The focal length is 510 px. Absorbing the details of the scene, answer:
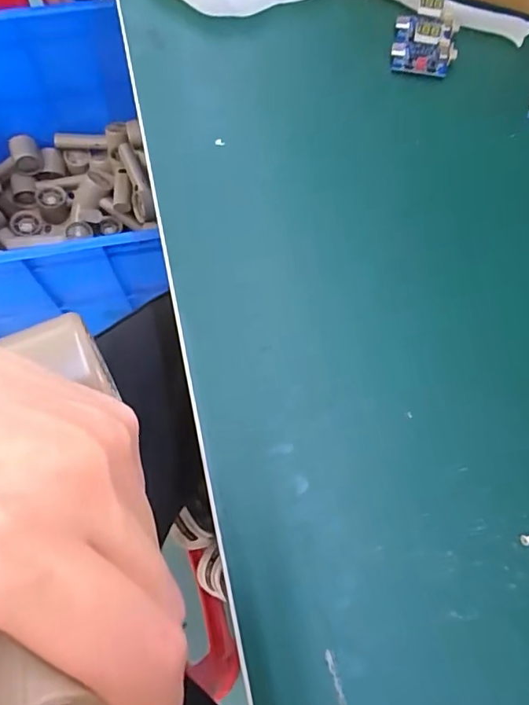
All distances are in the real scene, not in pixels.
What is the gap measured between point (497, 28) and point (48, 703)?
34.9 cm

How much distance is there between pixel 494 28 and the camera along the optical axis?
280mm

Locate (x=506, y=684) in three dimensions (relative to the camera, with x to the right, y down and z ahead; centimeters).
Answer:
(8.2, 11.2, 17.4)

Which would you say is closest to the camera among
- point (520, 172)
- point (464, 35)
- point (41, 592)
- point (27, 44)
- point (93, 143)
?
point (41, 592)

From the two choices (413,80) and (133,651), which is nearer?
(133,651)

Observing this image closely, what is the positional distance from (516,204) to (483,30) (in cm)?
11.0

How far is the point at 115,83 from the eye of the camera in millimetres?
925

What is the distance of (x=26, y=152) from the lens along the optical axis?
0.98 meters

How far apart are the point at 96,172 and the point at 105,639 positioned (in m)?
1.04

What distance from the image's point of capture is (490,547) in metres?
0.19

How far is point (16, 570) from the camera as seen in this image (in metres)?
0.10

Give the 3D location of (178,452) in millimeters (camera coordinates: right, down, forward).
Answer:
(-70, 81, 413)

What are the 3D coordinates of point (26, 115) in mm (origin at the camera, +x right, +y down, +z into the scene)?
(-451, -448, 954)

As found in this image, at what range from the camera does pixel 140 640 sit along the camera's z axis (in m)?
0.10

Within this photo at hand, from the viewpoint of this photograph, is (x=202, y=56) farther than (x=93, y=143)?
No

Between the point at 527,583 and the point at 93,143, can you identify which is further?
the point at 93,143

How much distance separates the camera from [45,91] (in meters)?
0.92

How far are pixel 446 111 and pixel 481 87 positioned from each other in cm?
2.4

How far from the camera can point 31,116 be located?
0.96 meters

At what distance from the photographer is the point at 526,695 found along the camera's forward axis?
172 mm

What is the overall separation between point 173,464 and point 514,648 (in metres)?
0.29

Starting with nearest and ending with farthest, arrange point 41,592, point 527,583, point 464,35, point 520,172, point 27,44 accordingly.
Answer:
point 41,592 < point 527,583 < point 520,172 < point 464,35 < point 27,44

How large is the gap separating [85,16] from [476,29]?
2.528ft
